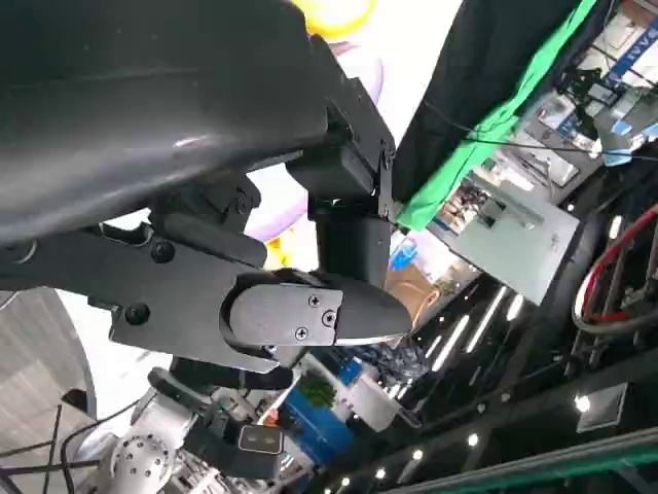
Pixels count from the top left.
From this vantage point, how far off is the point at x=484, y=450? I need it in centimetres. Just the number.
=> 341.3
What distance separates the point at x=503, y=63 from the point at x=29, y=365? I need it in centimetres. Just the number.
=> 181.8
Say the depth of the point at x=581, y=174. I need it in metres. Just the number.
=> 5.539
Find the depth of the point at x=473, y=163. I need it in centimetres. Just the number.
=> 112.6
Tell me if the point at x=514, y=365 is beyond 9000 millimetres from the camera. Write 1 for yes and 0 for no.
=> 0
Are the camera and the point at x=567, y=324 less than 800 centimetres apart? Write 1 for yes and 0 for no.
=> 1
